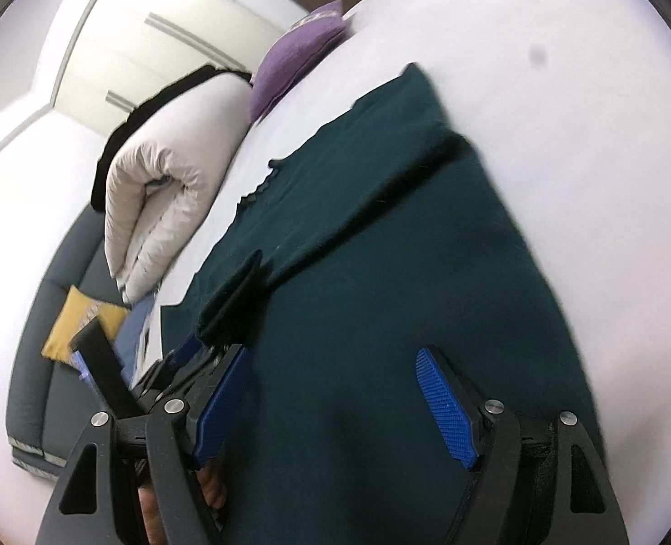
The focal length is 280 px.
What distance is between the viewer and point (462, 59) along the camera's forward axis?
19.9cm

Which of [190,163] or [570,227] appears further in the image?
[190,163]

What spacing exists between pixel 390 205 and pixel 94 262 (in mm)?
1885

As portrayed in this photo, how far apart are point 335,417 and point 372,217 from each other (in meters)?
0.14

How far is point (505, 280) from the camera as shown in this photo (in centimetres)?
11.4

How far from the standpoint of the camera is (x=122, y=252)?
946 mm

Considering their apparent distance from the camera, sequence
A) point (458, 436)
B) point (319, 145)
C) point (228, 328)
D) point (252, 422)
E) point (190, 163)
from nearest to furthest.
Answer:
1. point (458, 436)
2. point (252, 422)
3. point (228, 328)
4. point (319, 145)
5. point (190, 163)

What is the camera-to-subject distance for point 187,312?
16.95 inches

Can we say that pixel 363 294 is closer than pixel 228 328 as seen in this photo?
Yes

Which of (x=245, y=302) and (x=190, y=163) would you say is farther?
(x=190, y=163)

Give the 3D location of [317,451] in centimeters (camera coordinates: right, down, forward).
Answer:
(-1.1, 10.8, 14.5)

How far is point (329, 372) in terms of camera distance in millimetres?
169

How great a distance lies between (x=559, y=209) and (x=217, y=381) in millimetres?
168

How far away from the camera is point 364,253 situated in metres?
0.19

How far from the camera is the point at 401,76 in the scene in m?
0.25

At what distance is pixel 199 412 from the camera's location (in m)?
0.07

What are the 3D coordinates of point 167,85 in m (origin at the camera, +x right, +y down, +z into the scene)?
(-1.447, -1.644, 1.710)

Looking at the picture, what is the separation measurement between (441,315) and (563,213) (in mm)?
84

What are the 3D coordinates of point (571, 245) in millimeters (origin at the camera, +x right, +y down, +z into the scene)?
(109, -14, 96)

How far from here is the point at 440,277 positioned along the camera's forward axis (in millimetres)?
143

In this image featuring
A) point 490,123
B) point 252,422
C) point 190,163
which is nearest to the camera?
point 490,123

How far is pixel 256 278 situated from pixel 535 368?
0.763 ft

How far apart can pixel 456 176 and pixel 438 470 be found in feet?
0.54
